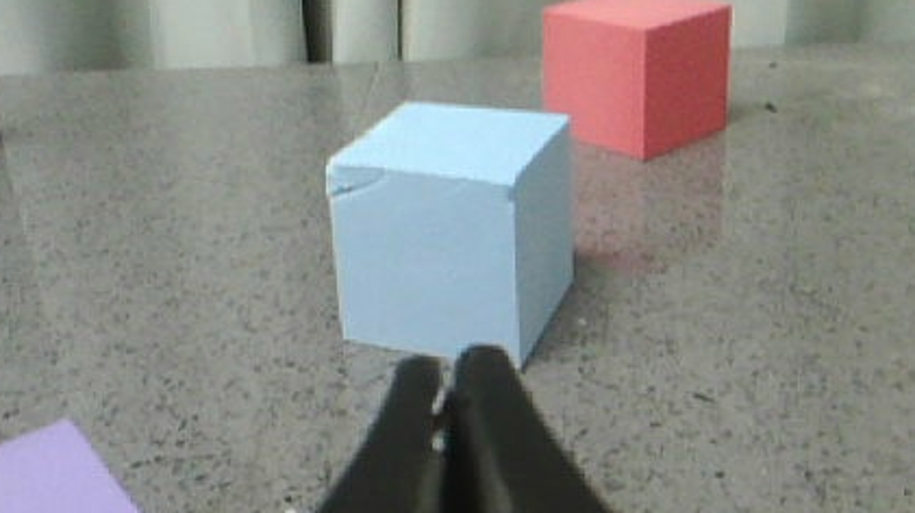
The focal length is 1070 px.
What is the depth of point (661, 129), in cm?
47.4
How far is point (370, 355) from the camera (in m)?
0.332
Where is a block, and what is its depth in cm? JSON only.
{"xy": [448, 196], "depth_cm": 31.0}
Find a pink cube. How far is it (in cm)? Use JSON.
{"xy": [633, 55], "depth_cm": 46.0}
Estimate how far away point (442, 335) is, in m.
0.326
